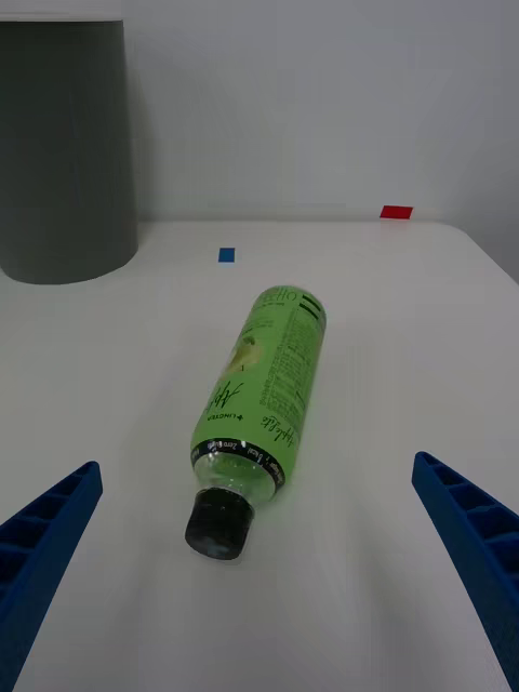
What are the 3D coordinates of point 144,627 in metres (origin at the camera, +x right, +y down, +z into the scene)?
(-0.054, 0.137, 0.206)

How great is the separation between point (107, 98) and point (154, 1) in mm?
157

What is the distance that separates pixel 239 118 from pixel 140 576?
1.646 ft

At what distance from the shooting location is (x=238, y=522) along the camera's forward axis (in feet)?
0.683

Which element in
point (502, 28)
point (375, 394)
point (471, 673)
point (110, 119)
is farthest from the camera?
point (502, 28)

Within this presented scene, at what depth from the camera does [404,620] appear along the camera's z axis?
212mm

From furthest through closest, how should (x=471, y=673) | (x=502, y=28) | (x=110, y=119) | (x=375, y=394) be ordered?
(x=502, y=28), (x=110, y=119), (x=375, y=394), (x=471, y=673)

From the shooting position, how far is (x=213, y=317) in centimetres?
41.4

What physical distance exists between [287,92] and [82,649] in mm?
554

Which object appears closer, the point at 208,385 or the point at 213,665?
the point at 213,665

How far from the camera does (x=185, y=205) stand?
58.6cm

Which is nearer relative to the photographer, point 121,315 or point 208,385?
point 208,385

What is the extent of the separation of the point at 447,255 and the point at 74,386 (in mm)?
455

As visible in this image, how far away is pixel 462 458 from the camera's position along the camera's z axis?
0.950 ft

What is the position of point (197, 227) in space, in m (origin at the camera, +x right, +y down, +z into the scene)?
(-0.078, -0.165, 0.578)

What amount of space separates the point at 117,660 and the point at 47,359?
0.241 metres

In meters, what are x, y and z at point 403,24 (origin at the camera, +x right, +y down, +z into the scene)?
(0.164, -0.359, 0.463)

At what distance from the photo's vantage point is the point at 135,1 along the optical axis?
1.454 ft

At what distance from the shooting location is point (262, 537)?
0.799 feet

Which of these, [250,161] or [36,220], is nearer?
[36,220]

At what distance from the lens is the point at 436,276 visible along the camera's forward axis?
48.9cm

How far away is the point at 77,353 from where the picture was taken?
0.367 metres

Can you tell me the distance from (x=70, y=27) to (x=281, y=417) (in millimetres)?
336
